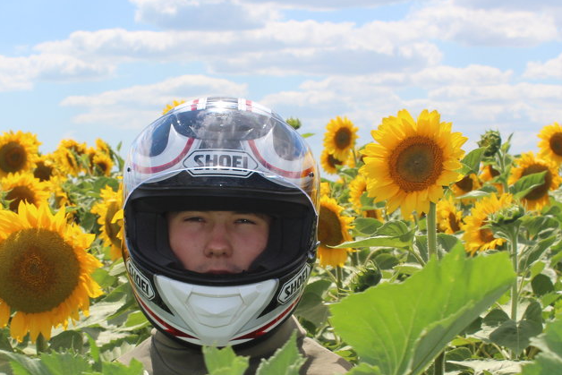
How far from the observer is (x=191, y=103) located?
354 centimetres

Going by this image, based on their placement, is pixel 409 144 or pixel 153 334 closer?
pixel 153 334

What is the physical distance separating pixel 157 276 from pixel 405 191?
1837 millimetres

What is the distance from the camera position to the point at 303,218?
3.42 m

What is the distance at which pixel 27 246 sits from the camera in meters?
3.96

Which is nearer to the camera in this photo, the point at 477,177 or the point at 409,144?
the point at 409,144

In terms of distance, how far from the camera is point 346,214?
19.9ft

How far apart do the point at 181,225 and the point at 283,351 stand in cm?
247

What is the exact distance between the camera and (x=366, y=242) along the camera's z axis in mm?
3889

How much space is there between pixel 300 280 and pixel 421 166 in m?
1.48

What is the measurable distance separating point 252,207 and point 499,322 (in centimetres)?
127

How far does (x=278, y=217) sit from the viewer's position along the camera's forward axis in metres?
3.48

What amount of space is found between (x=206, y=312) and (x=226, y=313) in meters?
0.07

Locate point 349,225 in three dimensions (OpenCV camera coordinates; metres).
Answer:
(0.42, 0.24, 5.49)

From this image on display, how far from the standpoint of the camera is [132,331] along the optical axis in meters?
4.70

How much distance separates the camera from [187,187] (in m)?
3.20

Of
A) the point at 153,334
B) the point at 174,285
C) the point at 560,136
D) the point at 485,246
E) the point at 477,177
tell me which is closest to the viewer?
the point at 174,285

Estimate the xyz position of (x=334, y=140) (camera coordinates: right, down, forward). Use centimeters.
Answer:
(69, -60, 1156)

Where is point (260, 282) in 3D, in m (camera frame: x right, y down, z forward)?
(-0.07, 0.35, 3.20)

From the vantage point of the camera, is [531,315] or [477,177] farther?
[477,177]

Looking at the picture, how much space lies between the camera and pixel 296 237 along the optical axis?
3424 mm

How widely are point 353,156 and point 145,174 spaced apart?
748 centimetres

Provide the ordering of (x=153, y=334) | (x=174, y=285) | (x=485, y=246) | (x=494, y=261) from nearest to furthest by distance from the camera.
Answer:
(x=494, y=261), (x=174, y=285), (x=153, y=334), (x=485, y=246)
